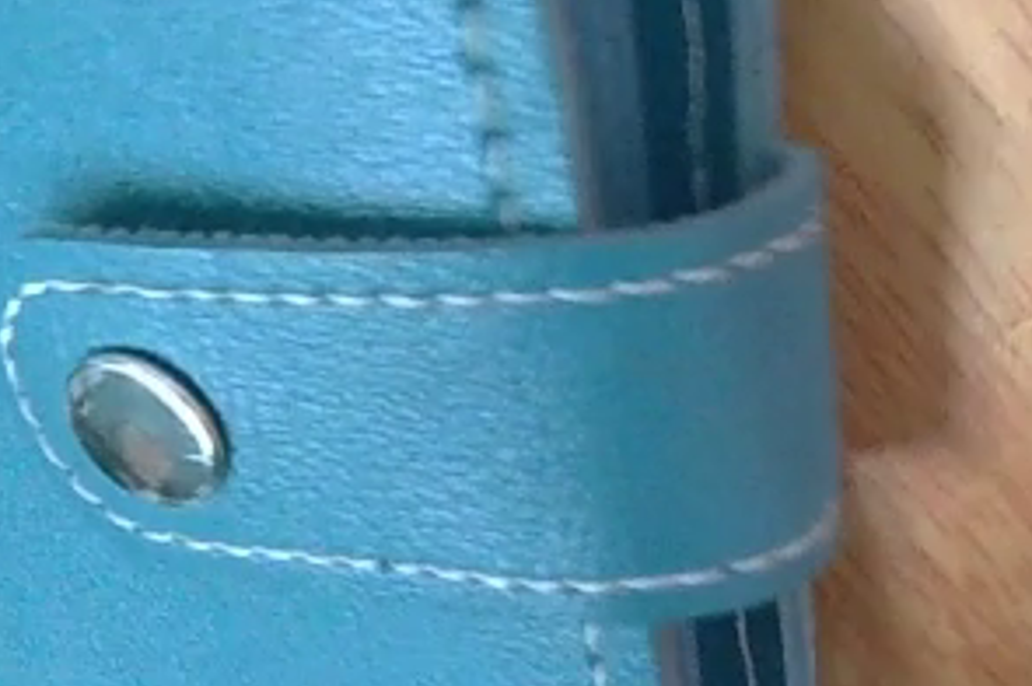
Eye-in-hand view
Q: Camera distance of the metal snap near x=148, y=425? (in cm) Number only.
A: 7.6
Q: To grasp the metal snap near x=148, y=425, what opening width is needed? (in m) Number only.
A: 0.010
